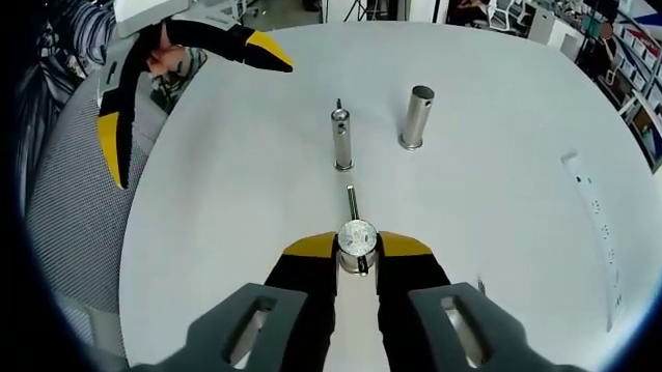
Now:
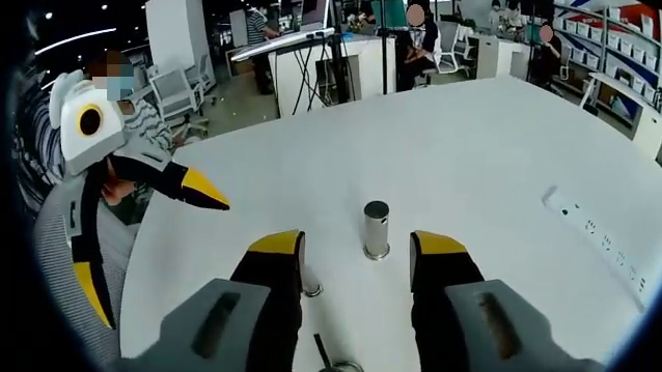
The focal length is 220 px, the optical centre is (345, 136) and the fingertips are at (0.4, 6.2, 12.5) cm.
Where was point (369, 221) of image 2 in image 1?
[415, 101]
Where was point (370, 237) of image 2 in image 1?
[408, 125]
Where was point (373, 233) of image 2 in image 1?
[412, 120]
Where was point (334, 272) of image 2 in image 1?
[367, 152]
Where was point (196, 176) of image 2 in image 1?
[263, 37]
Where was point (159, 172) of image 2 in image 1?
[223, 32]
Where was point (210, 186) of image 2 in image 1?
[276, 46]
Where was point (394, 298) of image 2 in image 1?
[419, 189]
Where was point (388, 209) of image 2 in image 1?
[433, 94]
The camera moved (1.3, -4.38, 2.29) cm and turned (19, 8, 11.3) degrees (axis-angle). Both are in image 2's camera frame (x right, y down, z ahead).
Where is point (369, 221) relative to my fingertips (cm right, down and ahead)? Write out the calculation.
Same point in image 1: (415, 101)
Lens distortion: too large to triangulate
Estimated depth ≈ 15.9 cm
Right of the camera ≈ 1.8 cm
Down from the camera ≈ 6.5 cm
Offset = (right, down, depth) - fingertips = (1.8, 6.5, 15.9) - (0.4, 6.2, 12.5) = (1.4, 0.3, 3.4) cm
Between the fingers? no
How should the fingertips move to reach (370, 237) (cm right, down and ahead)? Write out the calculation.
Same point in image 1: (408, 125)
Lens distortion: too large to triangulate
Estimated depth ≈ 17.1 cm
Right of the camera ≈ 2.1 cm
Down from the camera ≈ 8.5 cm
Offset = (right, down, depth) - fingertips = (2.1, 8.5, 17.1) - (0.4, 6.2, 12.5) = (1.7, 2.3, 4.6) cm
Between the fingers? no
